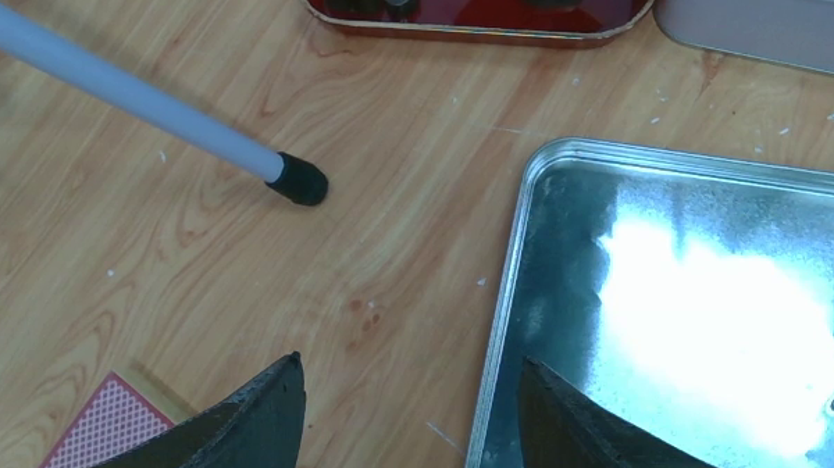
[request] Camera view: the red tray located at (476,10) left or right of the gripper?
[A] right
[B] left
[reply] A
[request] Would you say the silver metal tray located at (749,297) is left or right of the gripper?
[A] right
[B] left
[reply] A
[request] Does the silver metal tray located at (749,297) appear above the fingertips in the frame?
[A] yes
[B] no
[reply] A
